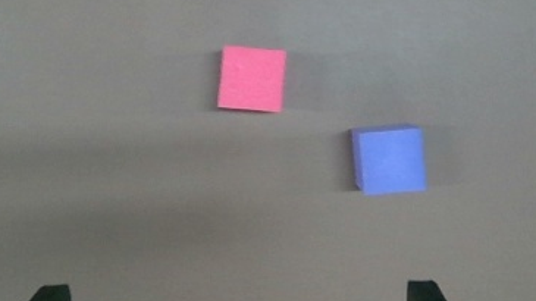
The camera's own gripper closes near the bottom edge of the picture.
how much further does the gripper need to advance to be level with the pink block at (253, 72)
38 cm

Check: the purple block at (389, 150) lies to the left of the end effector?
No

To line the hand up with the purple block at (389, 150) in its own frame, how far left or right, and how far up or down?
Right 12 cm / down 4 cm

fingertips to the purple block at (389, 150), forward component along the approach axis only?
37 cm

